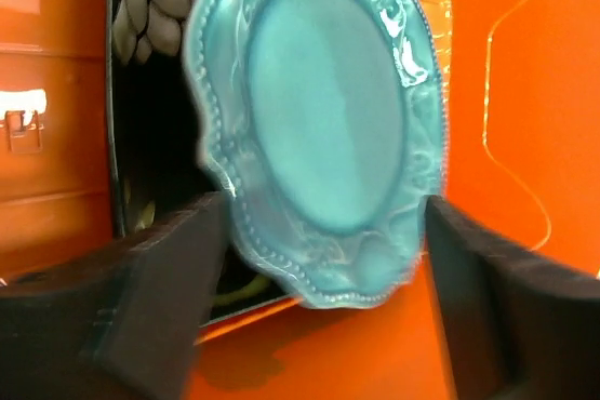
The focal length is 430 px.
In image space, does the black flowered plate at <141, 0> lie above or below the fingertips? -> above
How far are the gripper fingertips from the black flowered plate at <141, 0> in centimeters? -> 10.8 centimetres
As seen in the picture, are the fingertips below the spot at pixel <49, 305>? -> no
